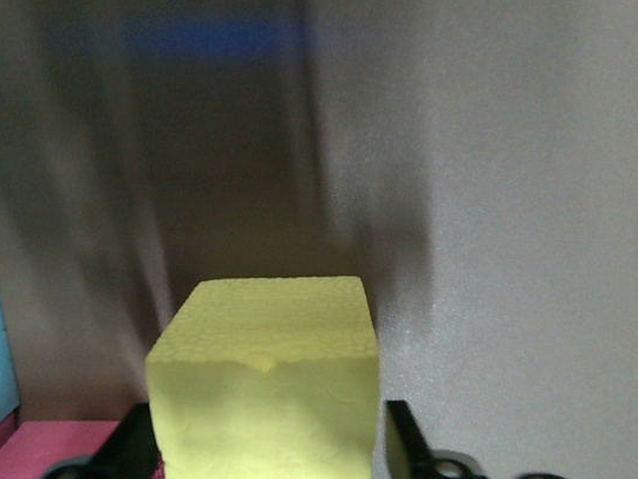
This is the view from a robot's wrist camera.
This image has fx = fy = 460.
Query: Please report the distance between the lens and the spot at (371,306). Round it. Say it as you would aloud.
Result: Seventeen centimetres
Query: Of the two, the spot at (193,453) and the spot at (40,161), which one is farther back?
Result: The spot at (40,161)
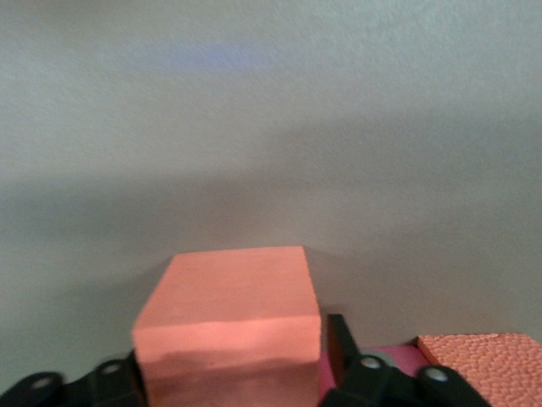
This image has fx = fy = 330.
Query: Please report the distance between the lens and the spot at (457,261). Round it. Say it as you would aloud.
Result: Seventeen centimetres
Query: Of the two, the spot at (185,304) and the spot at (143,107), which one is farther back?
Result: The spot at (143,107)
